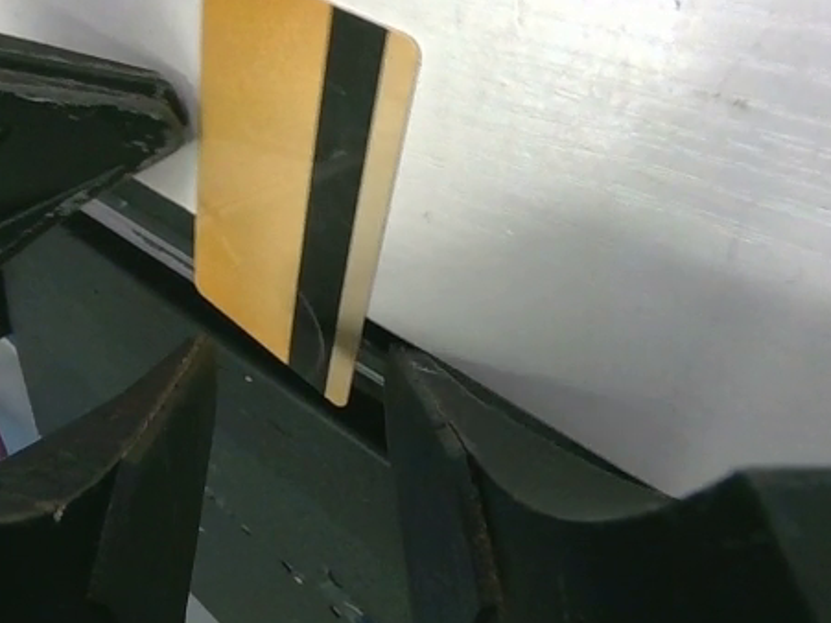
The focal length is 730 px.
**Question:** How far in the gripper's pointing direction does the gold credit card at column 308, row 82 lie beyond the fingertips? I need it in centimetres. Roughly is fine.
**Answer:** About 3 cm.

